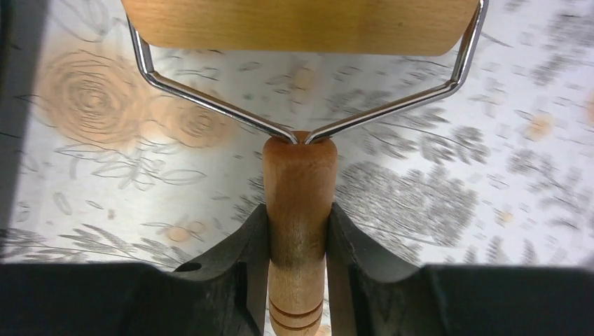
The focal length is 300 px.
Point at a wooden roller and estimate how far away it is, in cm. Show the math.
Location: (382, 27)
Edge pixels: (136, 28), (465, 28)
Size in pixels = 465 - 136 = 329 px
Real size ≈ 9.2 cm
Depth = focal length * real size / size in pixels = 300 * 9.2 / 329 = 8.4 cm
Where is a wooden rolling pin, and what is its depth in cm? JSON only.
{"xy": [300, 164], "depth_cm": 10.4}
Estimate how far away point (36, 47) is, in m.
0.114
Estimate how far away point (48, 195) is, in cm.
14.3
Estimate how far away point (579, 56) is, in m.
0.159
